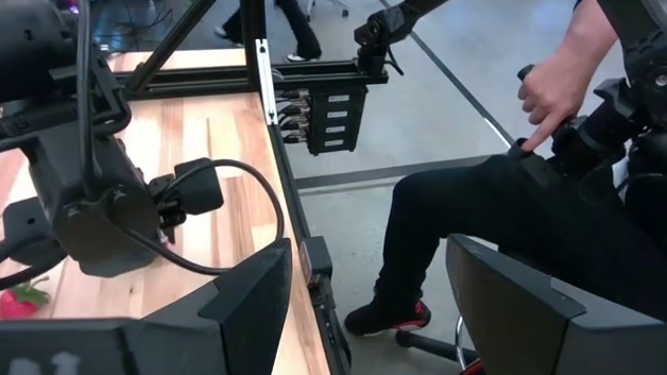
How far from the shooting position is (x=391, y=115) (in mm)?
2158

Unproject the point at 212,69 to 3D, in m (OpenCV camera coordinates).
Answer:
(-0.244, -0.238, 0.698)

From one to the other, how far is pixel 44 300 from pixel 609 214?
0.79m

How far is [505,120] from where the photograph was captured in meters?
2.24

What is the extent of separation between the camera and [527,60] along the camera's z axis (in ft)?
9.57

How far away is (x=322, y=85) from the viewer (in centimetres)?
71.9

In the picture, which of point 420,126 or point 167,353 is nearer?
point 167,353

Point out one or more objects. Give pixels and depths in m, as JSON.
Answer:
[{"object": "seated person", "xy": [545, 209], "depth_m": 0.613}, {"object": "wooden table", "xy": [222, 135], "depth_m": 0.593}, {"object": "red strawberry", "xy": [18, 301], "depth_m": 0.348}]

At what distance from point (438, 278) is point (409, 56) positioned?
1969mm

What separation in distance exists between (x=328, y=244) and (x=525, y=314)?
1400 millimetres

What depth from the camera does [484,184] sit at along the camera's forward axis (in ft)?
2.31

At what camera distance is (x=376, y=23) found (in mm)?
654

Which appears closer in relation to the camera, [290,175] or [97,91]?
[97,91]

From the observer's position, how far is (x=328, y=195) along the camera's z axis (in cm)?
164.1

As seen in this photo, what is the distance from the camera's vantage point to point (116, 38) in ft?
6.90

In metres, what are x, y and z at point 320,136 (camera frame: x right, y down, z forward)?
(-0.031, -0.119, 0.810)

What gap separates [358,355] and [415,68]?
2.15 metres

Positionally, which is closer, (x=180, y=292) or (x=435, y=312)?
(x=180, y=292)
